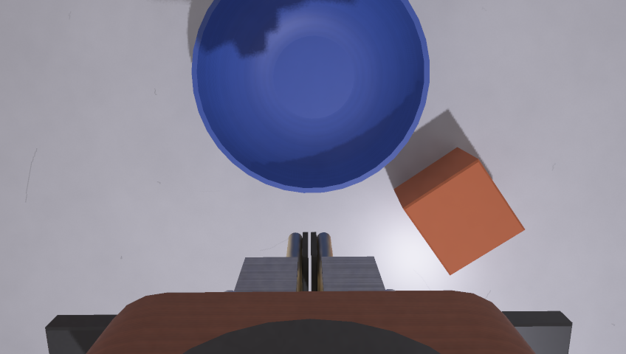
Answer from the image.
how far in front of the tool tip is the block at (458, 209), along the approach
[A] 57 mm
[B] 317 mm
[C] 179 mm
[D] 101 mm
D
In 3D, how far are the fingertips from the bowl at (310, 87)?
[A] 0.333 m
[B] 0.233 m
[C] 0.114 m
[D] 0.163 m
D
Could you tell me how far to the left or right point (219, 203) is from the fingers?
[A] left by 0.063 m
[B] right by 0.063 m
A
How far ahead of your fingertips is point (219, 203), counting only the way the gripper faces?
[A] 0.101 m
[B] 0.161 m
B
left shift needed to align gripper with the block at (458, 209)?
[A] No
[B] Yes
A
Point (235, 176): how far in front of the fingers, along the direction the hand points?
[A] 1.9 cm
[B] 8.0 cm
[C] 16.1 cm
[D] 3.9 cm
C
